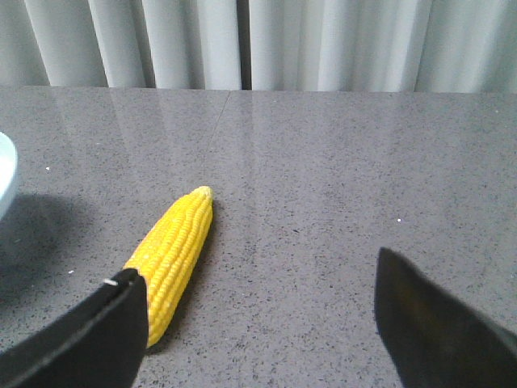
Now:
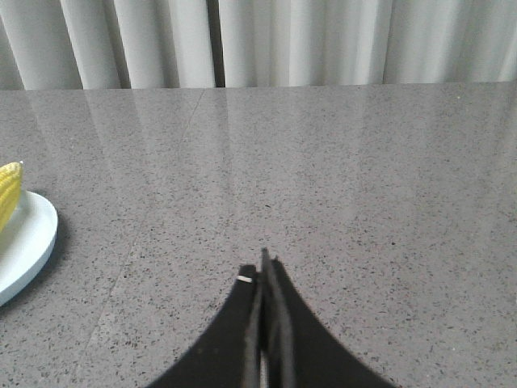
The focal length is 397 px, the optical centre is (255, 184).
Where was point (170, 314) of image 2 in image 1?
[198, 352]
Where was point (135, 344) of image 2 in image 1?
[162, 384]
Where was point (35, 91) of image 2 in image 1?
[61, 88]
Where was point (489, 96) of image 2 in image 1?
out of view
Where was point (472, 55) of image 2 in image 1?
[512, 64]
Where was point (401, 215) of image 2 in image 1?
[436, 249]
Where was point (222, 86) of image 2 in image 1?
[248, 88]
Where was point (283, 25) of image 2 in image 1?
[314, 28]
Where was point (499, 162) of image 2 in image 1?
out of view
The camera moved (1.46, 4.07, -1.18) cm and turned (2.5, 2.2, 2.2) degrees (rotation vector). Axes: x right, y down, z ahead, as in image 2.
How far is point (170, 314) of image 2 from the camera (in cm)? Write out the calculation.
Same point in image 1: (198, 352)
Lens distortion: small
With the camera's turn undone = (198, 352) rotated by (-2.5, -2.2, -2.2) degrees = (188, 376)
Parallax in y = 376 - 314 = 62 px
Pixels from centre = 376 - 184 = 192 px
Depth = (focal length · move down - pixels from centre · move ahead) / parallax = (397 · 4.07 - 192 · (-1.18)) / 62 = (1615.79 - (-226.56)) / 62 = 1842.35 / 62 = 29.7 cm
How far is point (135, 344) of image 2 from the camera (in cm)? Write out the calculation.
Same point in image 1: (162, 384)
Lens distortion: small
With the camera's turn undone = (162, 384) rotated by (-2.5, -2.2, -2.2) degrees = (152, 412)
Parallax in y = 412 - 344 = 68 px
Pixels from centre = 412 - 184 = 228 px
Depth = (focal length · move down - pixels from centre · move ahead) / parallax = (397 · 4.07 - 228 · (-1.18)) / 68 = (1615.79 - (-269.04)) / 68 = 1884.83 / 68 = 27.7 cm
